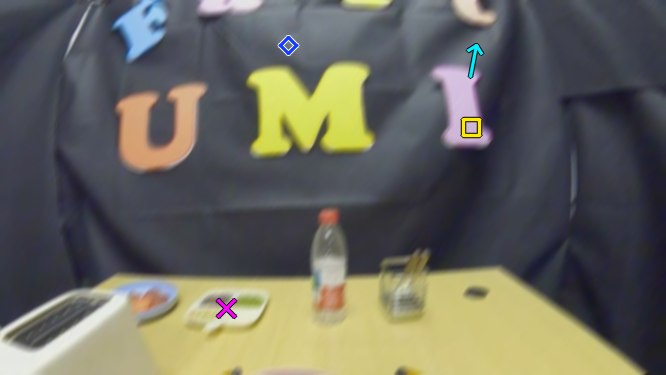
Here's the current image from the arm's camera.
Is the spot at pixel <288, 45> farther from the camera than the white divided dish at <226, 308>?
Yes.
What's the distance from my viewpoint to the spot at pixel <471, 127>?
~35.6 inches.
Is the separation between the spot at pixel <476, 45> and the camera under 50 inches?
Yes.
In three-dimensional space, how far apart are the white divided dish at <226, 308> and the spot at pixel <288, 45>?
~34.9 inches.
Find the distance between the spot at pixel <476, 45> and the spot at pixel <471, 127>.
~14.3 inches.
